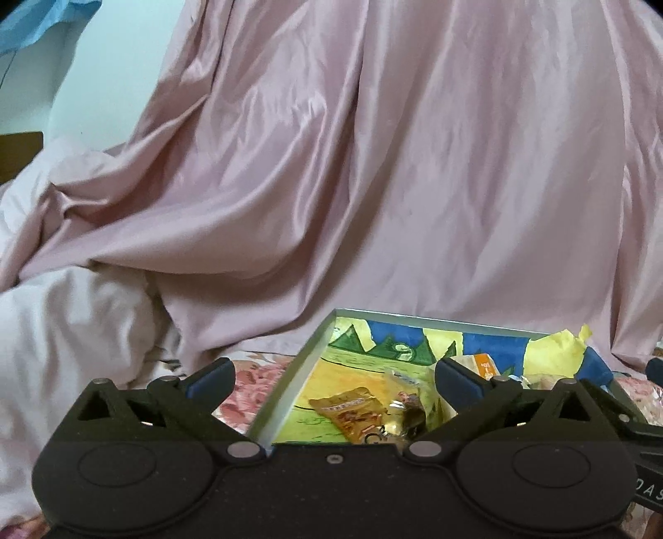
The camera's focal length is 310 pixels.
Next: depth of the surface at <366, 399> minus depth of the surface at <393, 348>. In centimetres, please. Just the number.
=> -10.3
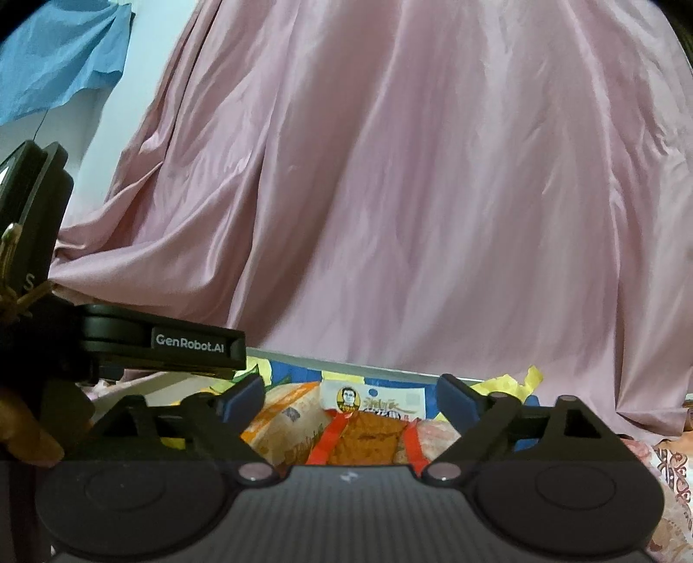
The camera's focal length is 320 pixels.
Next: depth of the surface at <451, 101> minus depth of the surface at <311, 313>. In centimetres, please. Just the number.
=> -12.8
